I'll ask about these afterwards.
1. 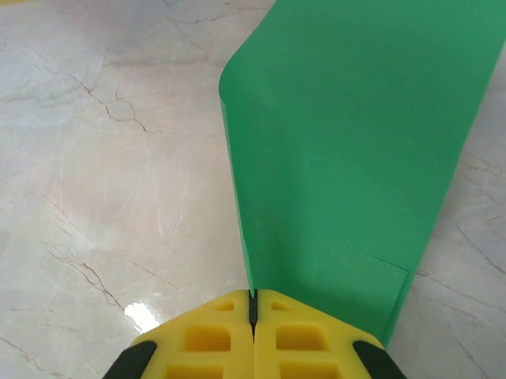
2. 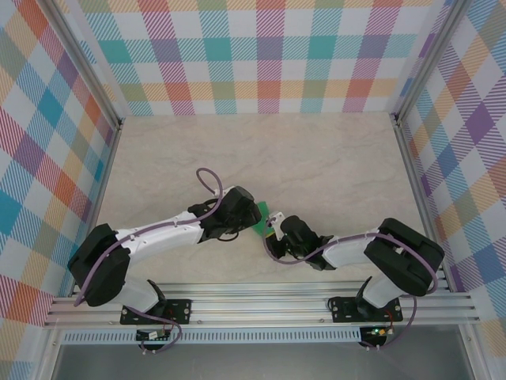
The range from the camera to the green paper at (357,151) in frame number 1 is 10.9 centimetres.
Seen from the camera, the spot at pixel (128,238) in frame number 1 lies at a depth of 13.0 centimetres.
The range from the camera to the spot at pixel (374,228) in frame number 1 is 9.9 centimetres.
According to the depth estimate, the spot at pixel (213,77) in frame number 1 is 14.9 centimetres from the camera.
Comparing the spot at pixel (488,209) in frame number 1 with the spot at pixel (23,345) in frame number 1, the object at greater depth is the spot at pixel (23,345) in frame number 1.
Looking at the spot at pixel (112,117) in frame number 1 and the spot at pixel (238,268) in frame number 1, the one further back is the spot at pixel (112,117) in frame number 1.
